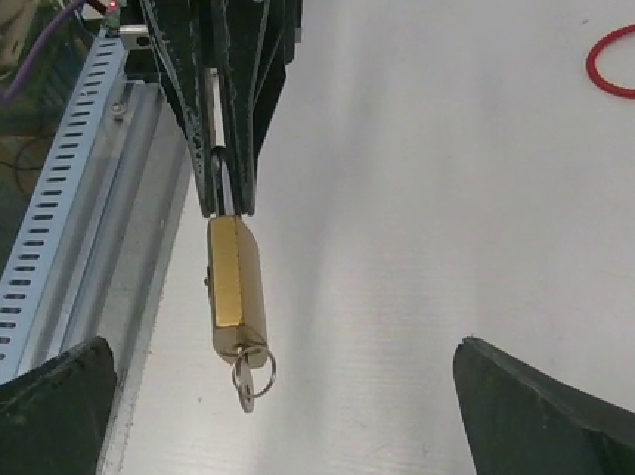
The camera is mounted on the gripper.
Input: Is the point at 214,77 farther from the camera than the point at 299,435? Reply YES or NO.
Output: NO
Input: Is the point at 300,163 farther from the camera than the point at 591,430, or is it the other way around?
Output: It's the point at 300,163.
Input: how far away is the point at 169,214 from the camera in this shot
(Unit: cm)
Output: I'd say 40.6 centimetres.
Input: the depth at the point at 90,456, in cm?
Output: It's 12.5 centimetres away.
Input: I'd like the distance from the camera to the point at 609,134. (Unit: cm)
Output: It's about 38.0 centimetres away.
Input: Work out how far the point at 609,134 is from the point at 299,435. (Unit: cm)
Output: They're about 27.2 centimetres apart.
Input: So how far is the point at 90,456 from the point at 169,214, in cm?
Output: It comes to 29.3 centimetres.
